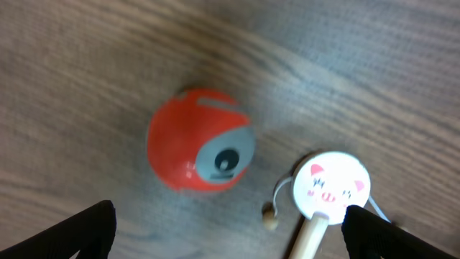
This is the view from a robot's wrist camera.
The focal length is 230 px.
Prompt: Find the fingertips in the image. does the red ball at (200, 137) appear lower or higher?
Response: Higher

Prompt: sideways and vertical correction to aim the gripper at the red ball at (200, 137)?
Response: 1.3 cm to the left, then 2.4 cm up

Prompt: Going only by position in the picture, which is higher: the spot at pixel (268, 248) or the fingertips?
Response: The fingertips

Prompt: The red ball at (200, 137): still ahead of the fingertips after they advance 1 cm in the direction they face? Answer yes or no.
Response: Yes

